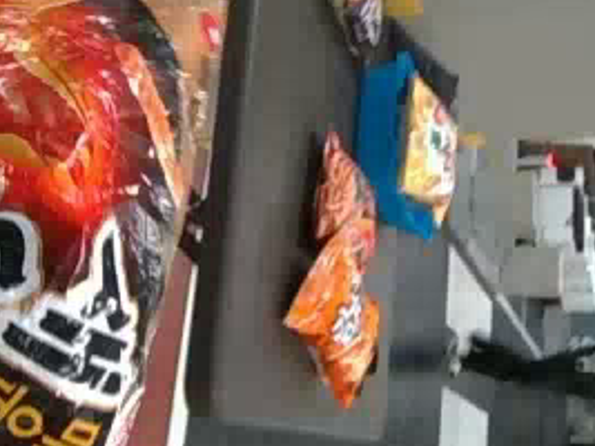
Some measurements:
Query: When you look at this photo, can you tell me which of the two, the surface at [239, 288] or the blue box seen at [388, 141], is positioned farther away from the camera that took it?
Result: the blue box seen at [388, 141]
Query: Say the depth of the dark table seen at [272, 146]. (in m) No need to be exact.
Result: 1.12 metres
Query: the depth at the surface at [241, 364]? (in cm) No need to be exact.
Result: 104 centimetres
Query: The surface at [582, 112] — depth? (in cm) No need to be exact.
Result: 208 centimetres
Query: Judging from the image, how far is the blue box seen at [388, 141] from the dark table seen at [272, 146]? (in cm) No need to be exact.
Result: 34 centimetres
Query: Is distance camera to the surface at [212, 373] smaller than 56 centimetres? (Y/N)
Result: N
